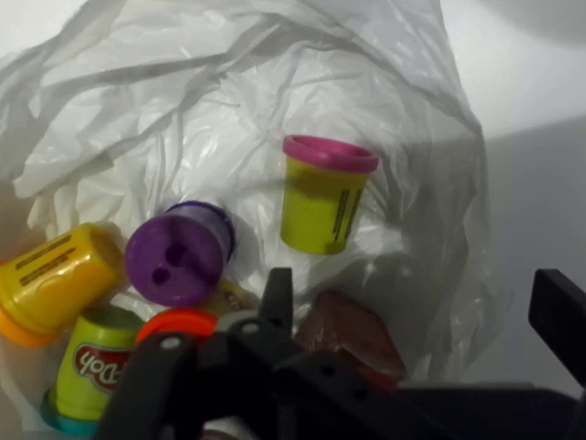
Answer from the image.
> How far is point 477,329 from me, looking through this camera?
210 mm or so.
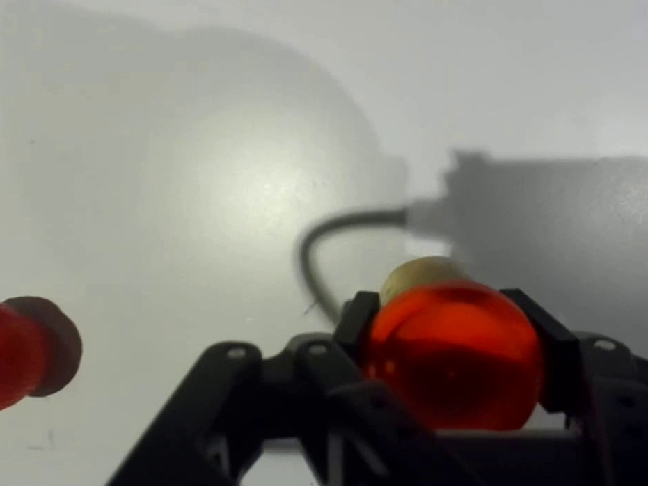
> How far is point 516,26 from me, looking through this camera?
184 mm or so.
